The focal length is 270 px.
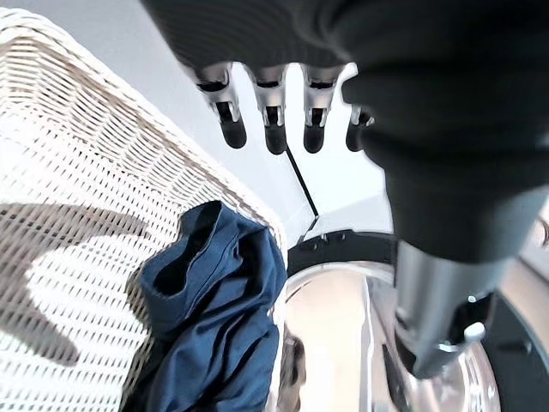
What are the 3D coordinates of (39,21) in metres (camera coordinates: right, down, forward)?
(-0.159, -0.131, 0.172)

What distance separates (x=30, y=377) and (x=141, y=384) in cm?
7.1

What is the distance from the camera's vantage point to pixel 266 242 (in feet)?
0.981

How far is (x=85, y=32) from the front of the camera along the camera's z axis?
31.6 cm

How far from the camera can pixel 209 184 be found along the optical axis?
292mm

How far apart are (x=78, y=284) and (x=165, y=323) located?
70 mm

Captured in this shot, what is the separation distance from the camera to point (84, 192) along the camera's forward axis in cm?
22.2

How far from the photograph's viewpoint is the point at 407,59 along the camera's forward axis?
4.8 cm

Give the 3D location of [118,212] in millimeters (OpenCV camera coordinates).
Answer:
(-145, -8, 240)

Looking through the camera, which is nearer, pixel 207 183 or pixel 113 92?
pixel 113 92

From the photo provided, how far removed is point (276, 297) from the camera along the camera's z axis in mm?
284

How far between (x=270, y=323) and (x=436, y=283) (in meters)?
0.217

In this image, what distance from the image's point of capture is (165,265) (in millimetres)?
234

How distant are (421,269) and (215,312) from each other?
0.197 meters

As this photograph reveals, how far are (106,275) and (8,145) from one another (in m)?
0.115

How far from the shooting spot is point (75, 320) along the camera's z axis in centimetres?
19.2

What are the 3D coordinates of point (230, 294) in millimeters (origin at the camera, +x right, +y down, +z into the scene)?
(-47, 69, 250)

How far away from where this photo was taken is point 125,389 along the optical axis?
201mm

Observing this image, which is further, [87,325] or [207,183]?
[207,183]

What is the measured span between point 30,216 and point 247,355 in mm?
198
